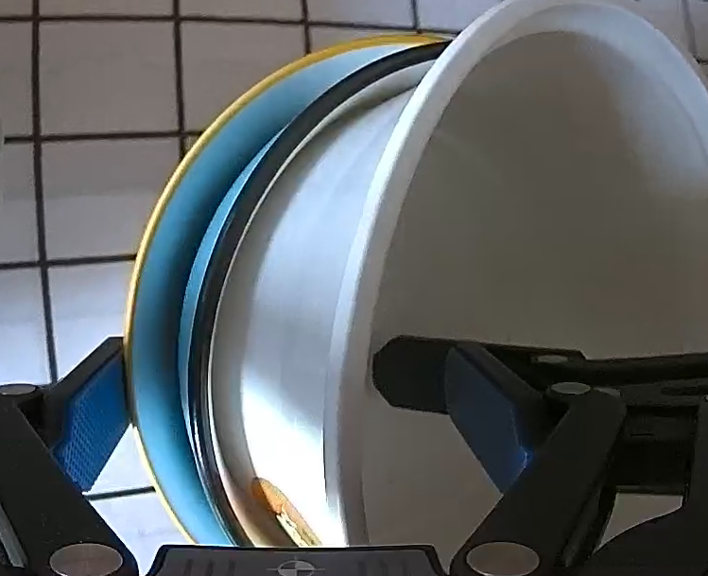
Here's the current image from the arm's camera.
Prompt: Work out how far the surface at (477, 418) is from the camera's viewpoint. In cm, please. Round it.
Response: Roughly 13 centimeters.

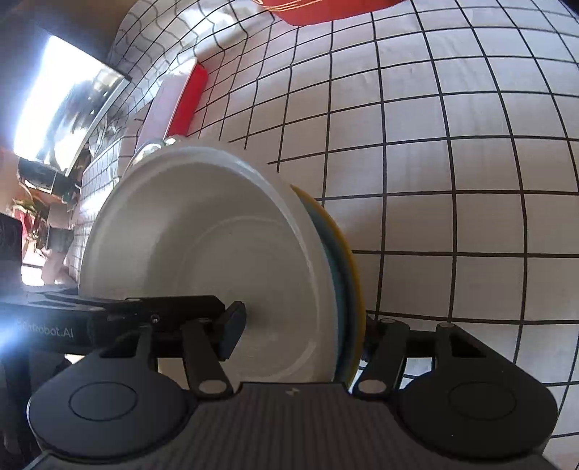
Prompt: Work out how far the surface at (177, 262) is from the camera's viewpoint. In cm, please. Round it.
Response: Roughly 16 centimeters.

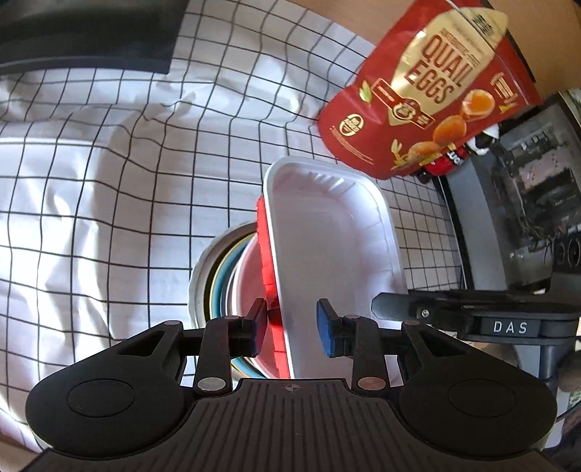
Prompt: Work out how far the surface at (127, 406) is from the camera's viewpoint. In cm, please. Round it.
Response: Roughly 5 centimeters.

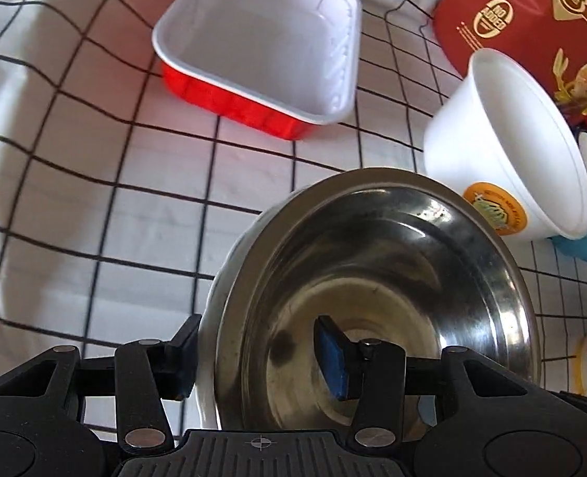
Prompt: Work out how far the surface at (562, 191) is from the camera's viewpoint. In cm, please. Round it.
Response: Roughly 26 centimeters.

